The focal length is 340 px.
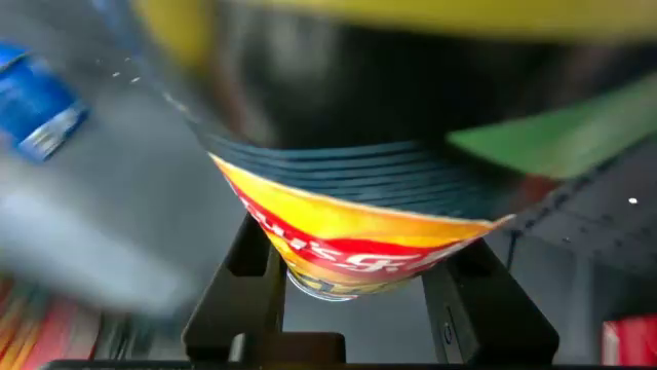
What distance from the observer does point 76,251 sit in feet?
1.035

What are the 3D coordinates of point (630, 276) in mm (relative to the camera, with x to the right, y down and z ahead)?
(181, 55, 199)

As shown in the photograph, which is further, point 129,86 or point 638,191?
point 129,86

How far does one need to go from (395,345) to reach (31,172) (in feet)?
1.335

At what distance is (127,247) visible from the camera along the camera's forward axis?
1.036 ft

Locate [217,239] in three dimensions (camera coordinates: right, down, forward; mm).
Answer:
(-104, 53, 317)

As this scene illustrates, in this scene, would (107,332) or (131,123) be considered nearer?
(107,332)

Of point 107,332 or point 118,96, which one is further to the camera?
point 118,96

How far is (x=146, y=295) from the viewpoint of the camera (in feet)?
0.969

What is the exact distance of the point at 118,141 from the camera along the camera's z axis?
1.199ft

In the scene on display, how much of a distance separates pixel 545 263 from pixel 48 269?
42.0cm

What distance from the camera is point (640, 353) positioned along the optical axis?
150 mm

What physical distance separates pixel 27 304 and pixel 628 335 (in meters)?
0.433

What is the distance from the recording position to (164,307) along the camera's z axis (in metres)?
0.290

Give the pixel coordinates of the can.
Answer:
(349,242)

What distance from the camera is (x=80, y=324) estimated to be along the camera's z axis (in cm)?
28.2

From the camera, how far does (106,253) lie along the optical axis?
1.030 feet

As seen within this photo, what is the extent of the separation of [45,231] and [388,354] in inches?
13.49
